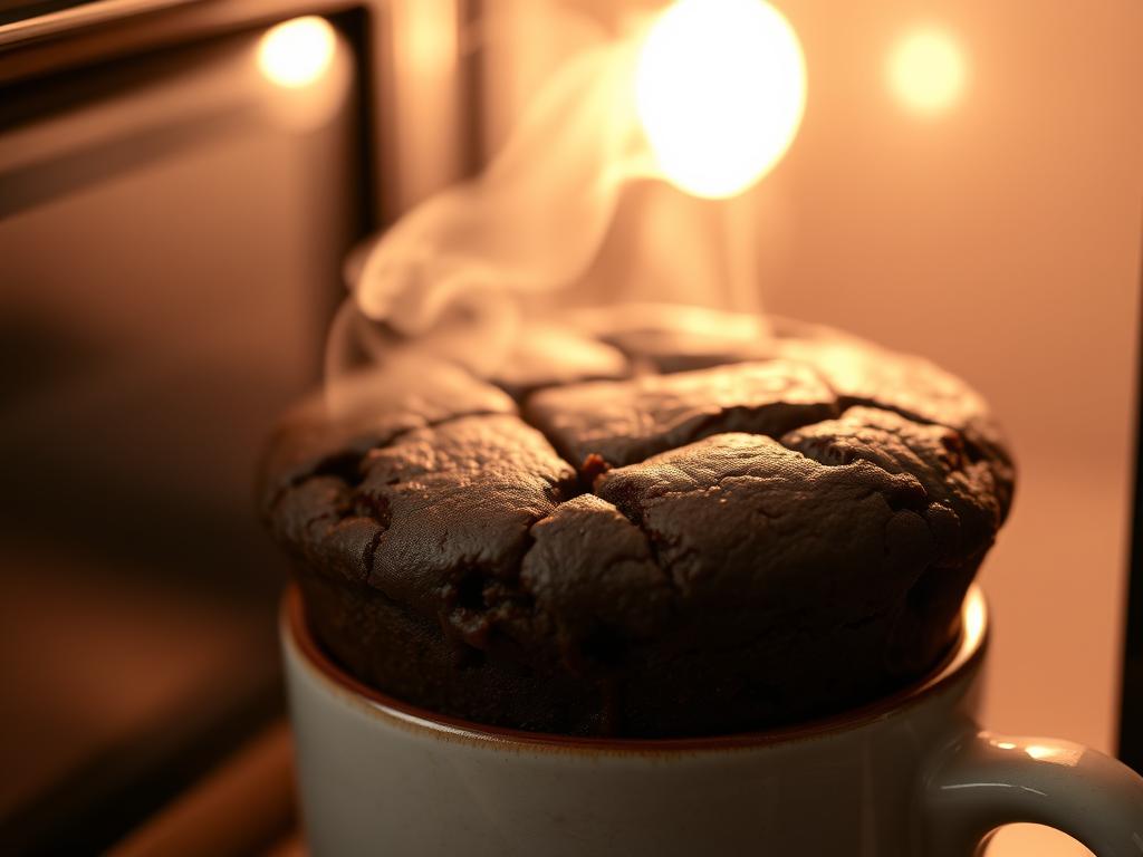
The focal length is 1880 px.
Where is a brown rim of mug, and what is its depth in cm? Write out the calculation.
Pixel: (687, 744)
Edge pixels: (322, 675), (979, 658)
Size in pixels = √((979 - 322)² + (675 - 658)²) = 657 px
True size ≈ 8.0 cm
Depth = focal length × true size / size in pixels = 1880 × 8.0 / 657 = 22.9 cm
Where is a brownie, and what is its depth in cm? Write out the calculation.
Pixel: (643, 527)
Edge pixels: (277, 538), (1008, 504)
Size in pixels = √((1008 - 277)² + (538 - 504)²) = 732 px
True size ≈ 8.8 cm
Depth = focal length × true size / size in pixels = 1880 × 8.8 / 732 = 22.6 cm
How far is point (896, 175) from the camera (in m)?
0.33
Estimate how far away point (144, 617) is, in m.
0.28
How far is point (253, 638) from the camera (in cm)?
30.3
